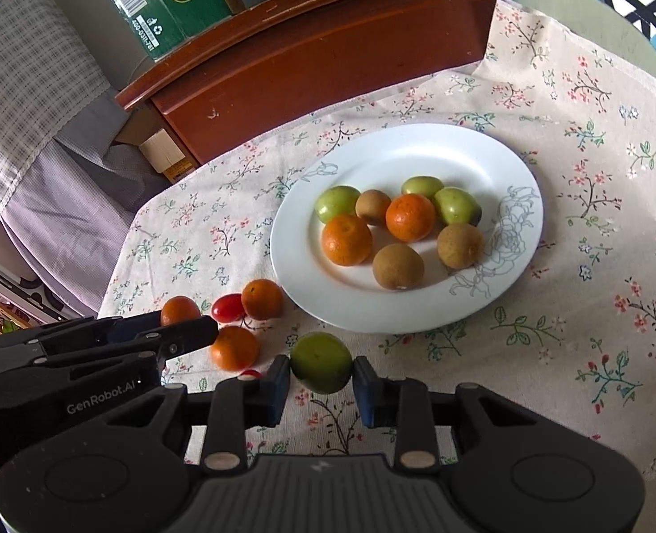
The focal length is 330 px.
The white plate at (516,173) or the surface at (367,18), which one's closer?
The white plate at (516,173), by the look of it.
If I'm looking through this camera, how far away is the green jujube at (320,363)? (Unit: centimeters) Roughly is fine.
Depth: 13 cm.
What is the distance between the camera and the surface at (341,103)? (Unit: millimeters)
I'd estimate 365 mm.
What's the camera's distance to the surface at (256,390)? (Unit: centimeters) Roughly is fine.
I'd estimate 10 cm.
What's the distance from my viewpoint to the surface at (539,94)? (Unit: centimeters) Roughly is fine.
About 26 cm from the camera.
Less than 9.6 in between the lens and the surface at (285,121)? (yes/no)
no
